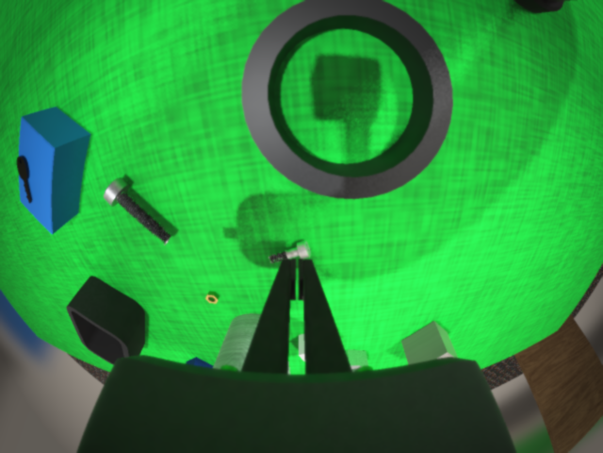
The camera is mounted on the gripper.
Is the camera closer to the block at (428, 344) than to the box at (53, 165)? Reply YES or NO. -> NO.
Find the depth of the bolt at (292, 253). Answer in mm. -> Roughly 152 millimeters from the viewpoint.
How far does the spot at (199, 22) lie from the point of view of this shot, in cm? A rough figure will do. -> 9 centimeters.
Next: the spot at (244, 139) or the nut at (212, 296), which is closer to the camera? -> The spot at (244, 139) sits closer.
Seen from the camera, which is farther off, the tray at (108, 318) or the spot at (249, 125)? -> The tray at (108, 318), I'd say.
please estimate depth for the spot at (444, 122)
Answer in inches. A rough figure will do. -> About 4 inches from the camera.
